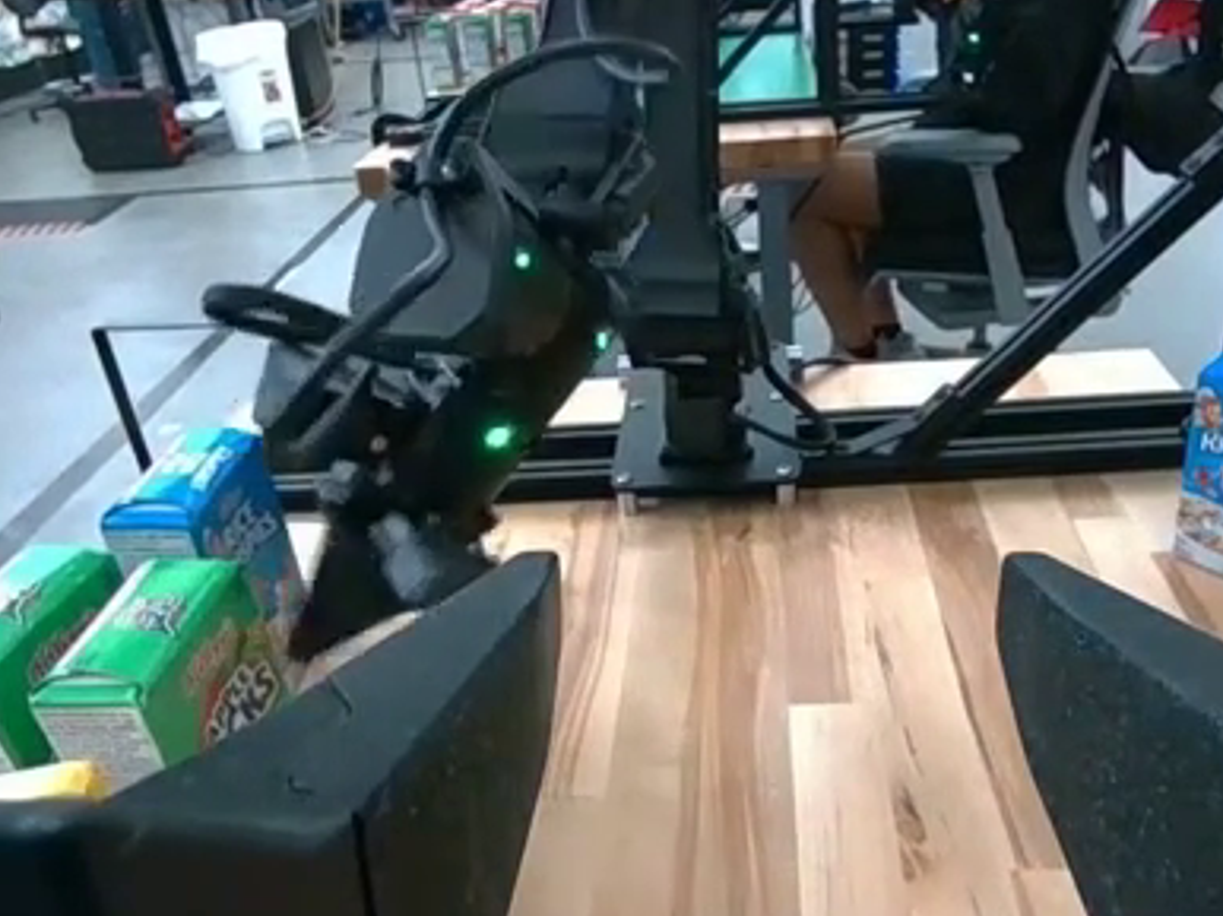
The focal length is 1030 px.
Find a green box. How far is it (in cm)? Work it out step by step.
Pixel: (169, 679)
Edges: (46, 729), (258, 608)
Size in pixels = √((258 - 46)² + (729 - 608)²) = 244 px
Actual size ≈ 8.0 cm
Distance = focal length × actual size / size in pixels = 1030 × 8.0 / 244 = 33.8 cm
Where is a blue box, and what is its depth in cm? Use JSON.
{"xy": [198, 511], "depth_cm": 41.4}
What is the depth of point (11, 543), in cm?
227.9
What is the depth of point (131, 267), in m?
3.839
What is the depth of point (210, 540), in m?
0.421
